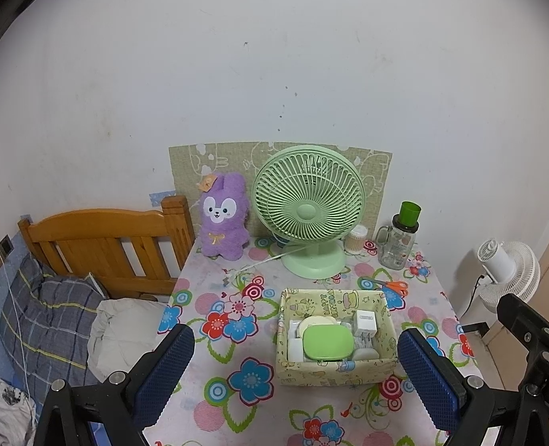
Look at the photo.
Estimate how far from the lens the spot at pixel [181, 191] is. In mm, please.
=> 674 mm
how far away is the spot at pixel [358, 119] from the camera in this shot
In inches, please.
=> 21.8 in
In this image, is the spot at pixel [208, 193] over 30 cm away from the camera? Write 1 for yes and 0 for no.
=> 1
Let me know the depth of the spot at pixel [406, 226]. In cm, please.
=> 54.7 cm
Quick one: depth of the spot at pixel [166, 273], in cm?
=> 80.9 cm
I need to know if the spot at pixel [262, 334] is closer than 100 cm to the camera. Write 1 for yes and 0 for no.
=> 1
